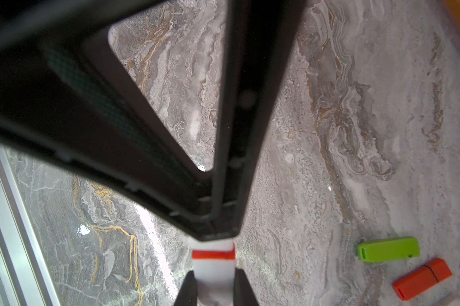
I'm trying to tell which is farther from the camera, the white usb drive located at (213, 266) or the orange-red drive located at (422, 283). It would be the orange-red drive.
Roughly how long would you say the orange-red drive located at (422, 283) is? No need to be exact. Looks like 57 mm.
If I'm looking through this camera, how far away is the green drive located at (388, 249)? No need to be exact. Its depth is about 208 mm.
